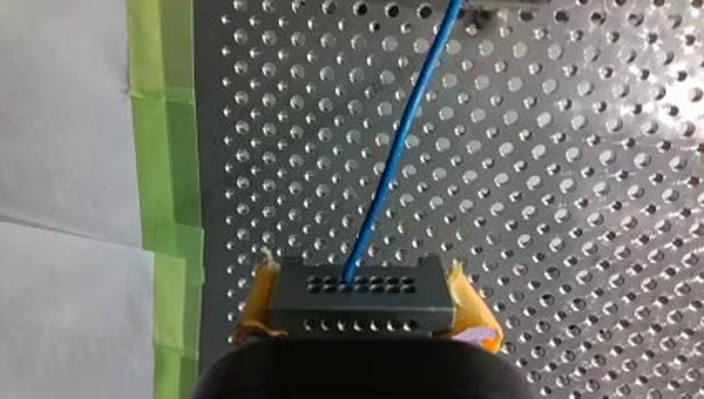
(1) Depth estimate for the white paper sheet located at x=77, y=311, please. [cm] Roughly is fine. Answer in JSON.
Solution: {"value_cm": 43}
